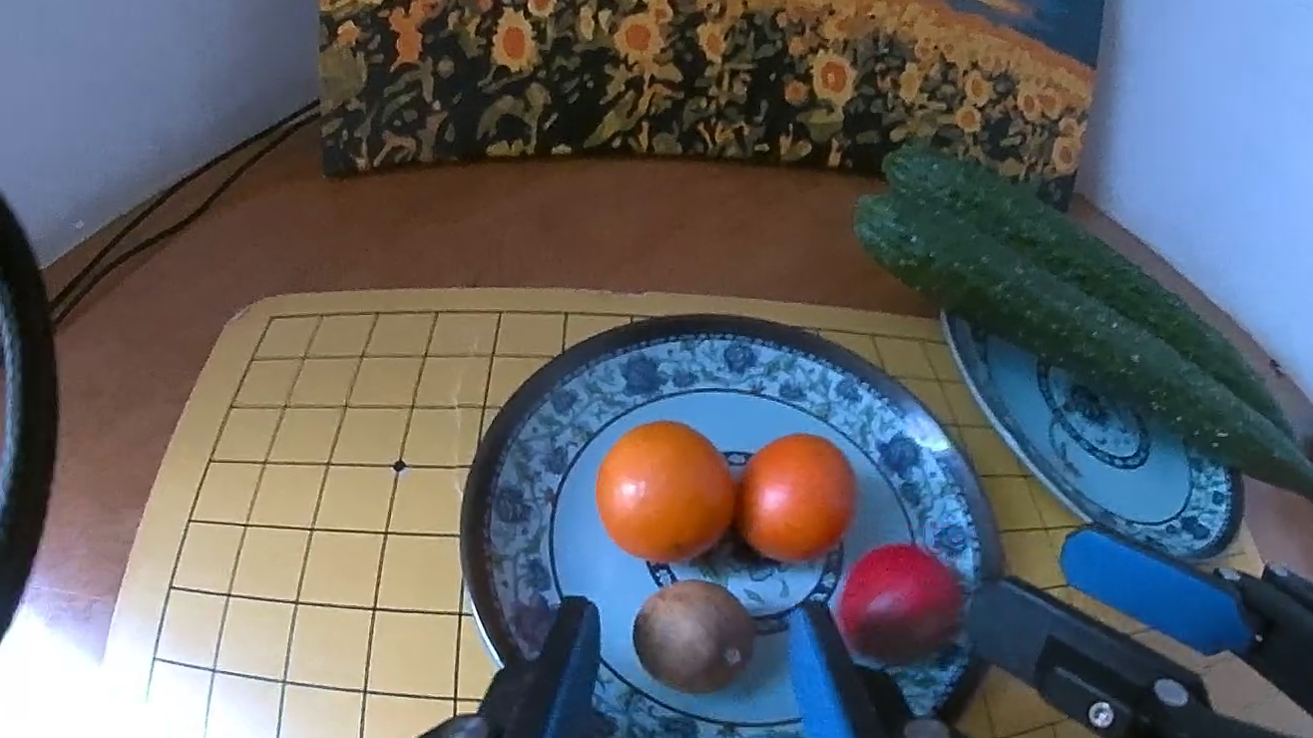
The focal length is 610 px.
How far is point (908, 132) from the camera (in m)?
0.313
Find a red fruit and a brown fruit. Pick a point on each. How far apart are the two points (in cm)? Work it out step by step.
Red fruit: at (901, 603), depth ≈ 13.2 cm
Brown fruit: at (690, 630), depth ≈ 12.2 cm
Offset in the image plane ≈ 4.8 cm
Depth offset = 13.2 − 12.2 = 1.0 cm
Total distance = √(offset in the image plane² + depth offset²) = √(4.8² + 1.0²) = 4.9 cm
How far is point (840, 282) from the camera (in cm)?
25.5
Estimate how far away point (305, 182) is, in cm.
25.4
